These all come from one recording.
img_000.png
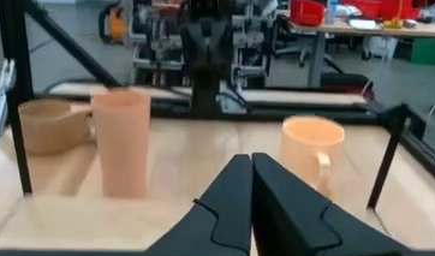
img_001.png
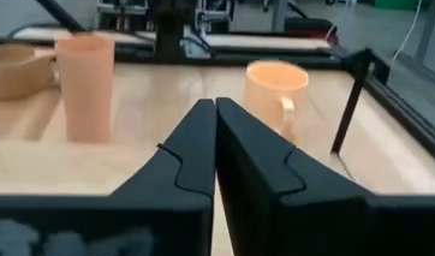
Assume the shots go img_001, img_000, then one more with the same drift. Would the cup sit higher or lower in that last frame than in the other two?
lower

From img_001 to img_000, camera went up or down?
up

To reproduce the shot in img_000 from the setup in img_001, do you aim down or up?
up

